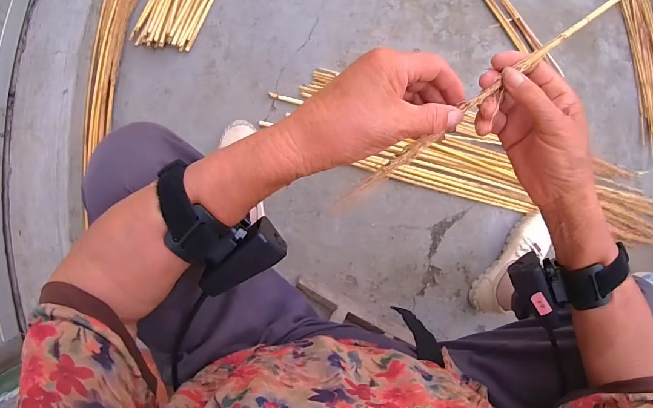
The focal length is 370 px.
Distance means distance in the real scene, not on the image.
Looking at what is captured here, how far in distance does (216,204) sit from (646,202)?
975 millimetres

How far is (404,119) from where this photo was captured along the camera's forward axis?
220 mm

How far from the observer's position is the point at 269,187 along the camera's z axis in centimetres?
22.8

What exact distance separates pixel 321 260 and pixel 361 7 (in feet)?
1.680

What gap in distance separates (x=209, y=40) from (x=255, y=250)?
1.977ft

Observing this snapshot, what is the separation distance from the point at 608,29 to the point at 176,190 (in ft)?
3.319

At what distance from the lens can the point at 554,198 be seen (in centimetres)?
23.8

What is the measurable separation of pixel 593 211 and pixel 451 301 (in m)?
0.506

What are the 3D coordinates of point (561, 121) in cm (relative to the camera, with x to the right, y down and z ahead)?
(16.1, -5.7, 21.6)

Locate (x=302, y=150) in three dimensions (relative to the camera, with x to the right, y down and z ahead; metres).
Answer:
(-0.014, -0.031, 0.216)

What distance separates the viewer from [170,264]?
0.760 feet

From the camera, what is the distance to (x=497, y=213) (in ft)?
2.267

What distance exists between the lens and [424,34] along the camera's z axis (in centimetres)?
68.6

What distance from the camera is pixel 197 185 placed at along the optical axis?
218 mm

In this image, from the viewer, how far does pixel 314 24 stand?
0.690 m

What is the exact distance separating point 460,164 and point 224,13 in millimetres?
585

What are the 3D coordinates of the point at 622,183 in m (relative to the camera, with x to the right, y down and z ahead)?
(0.696, -0.042, 0.678)

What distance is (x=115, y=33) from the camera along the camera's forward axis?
67.3 cm
